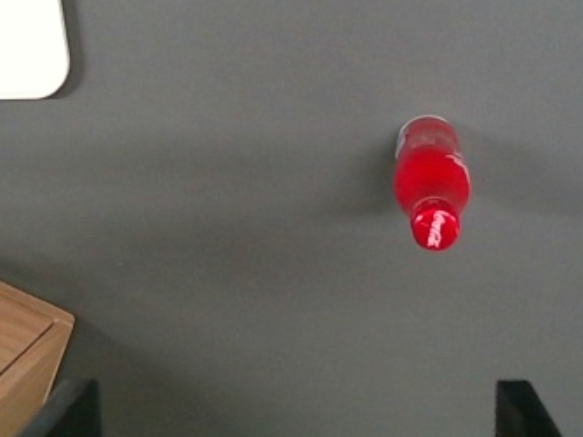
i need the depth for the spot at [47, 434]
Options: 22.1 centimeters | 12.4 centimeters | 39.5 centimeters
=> 12.4 centimeters
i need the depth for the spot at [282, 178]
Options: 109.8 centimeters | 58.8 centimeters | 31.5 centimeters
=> 58.8 centimeters
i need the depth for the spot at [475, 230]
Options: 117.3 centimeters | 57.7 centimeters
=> 57.7 centimeters
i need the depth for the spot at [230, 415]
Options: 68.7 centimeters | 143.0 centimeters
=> 68.7 centimeters
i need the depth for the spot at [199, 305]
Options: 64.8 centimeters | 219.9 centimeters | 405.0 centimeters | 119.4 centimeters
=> 64.8 centimeters
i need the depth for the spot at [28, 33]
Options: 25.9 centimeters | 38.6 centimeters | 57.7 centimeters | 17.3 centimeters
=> 57.7 centimeters
